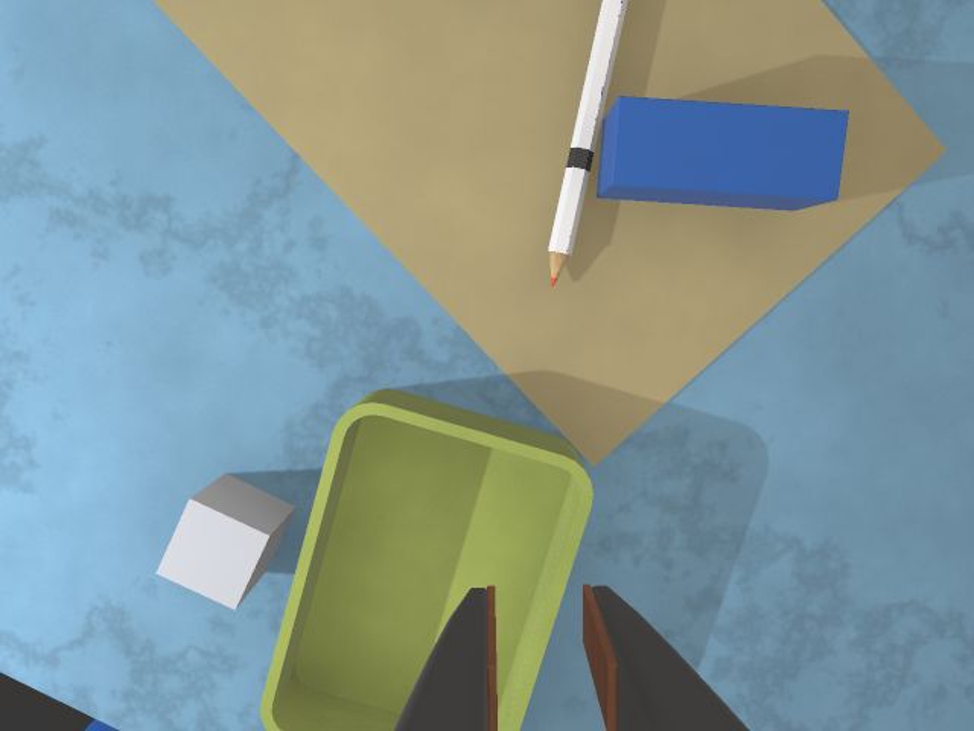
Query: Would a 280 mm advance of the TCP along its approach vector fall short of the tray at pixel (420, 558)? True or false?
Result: false
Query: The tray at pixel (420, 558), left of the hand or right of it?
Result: Going by the photo, left.
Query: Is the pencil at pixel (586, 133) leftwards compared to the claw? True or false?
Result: false
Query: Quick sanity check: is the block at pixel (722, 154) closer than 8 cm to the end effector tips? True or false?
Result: false
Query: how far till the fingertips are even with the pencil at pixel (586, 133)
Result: 14.2 cm in the pointing direction.
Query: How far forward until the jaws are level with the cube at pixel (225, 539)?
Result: Looks like 11.9 cm.
